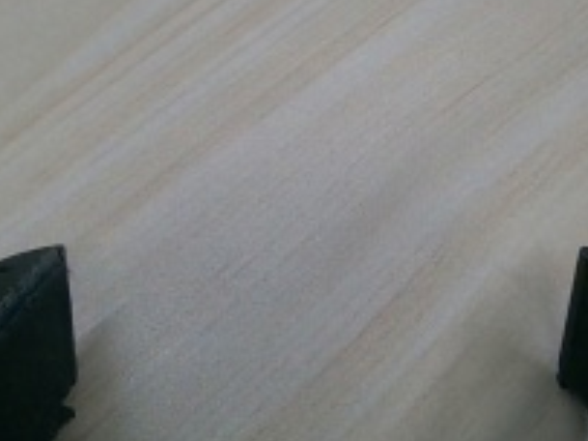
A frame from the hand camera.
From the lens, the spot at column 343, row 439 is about 3.9in away.
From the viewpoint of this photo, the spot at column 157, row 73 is 5.3in away.
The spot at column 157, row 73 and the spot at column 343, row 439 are 3.3in apart.
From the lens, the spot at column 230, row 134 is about 5.0in away.
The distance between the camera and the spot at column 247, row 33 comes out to 5.6in.
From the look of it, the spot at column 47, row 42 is 5.4in from the camera.
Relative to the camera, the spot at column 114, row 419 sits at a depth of 3.9in.
